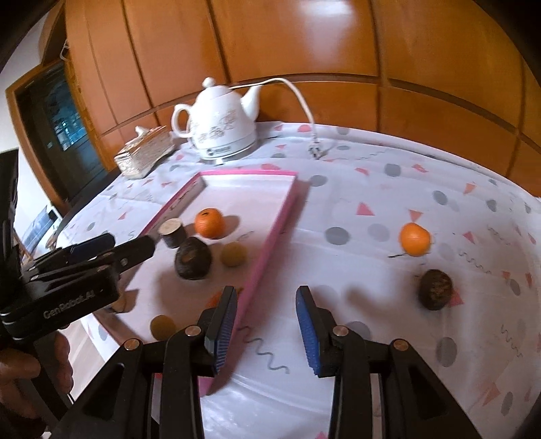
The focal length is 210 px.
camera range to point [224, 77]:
43.1 centimeters
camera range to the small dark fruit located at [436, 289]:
14.6 centimeters
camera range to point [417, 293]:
16.8 centimeters
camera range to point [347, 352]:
6.4 centimeters
